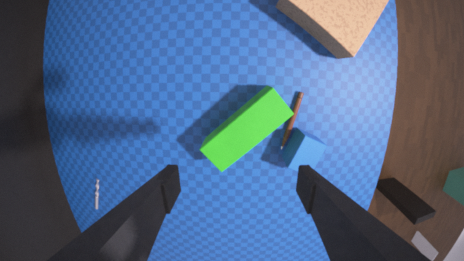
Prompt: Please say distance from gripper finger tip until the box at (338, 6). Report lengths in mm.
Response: 229

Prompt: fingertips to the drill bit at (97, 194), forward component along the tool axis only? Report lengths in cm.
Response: 16.8

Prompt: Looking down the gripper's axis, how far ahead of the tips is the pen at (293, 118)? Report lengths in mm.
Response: 157

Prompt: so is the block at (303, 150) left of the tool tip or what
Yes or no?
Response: No.

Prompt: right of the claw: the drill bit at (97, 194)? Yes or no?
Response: No.

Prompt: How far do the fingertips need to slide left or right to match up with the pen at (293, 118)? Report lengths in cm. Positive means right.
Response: 7.5

